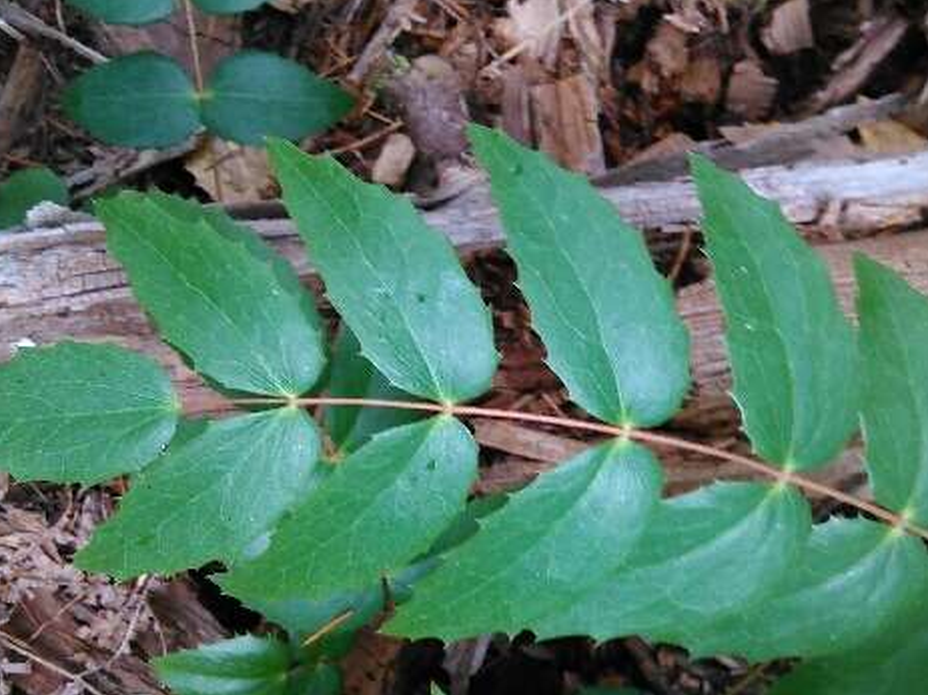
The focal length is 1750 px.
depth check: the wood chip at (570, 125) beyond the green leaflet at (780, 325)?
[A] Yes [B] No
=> [A]
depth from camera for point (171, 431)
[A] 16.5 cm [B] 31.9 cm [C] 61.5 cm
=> [B]
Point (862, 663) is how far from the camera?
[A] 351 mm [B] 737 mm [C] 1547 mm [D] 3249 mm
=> [A]
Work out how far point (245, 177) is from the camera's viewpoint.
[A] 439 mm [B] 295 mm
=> [A]
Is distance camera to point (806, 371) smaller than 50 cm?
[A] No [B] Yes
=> [B]
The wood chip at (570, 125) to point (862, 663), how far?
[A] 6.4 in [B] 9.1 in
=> [A]
